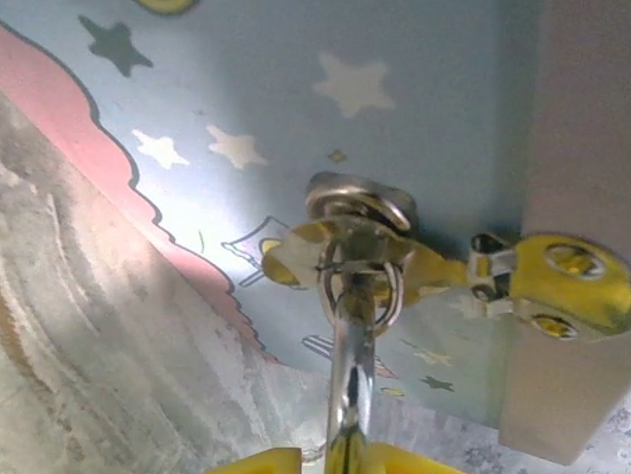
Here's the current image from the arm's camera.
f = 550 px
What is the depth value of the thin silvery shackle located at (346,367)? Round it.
Maybe 7 centimetres.
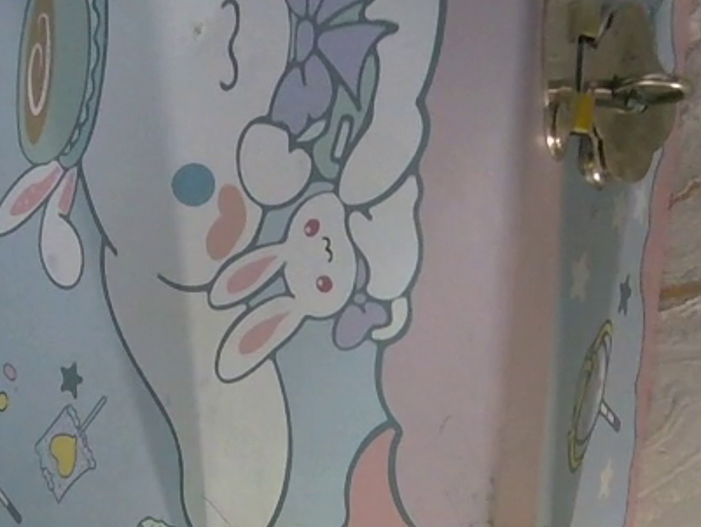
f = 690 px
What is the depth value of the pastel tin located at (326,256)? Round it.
Maybe 8 centimetres.
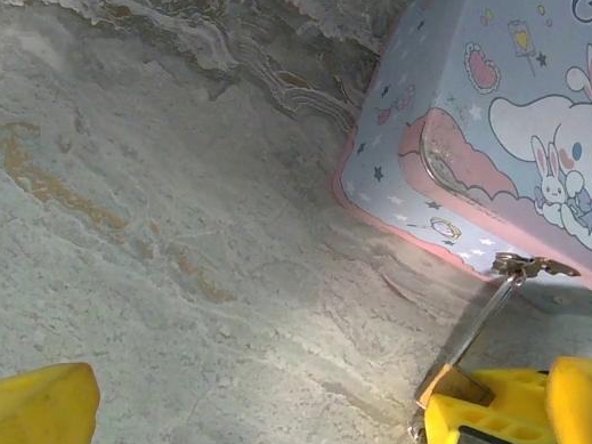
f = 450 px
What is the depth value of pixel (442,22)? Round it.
Maybe 18 centimetres.
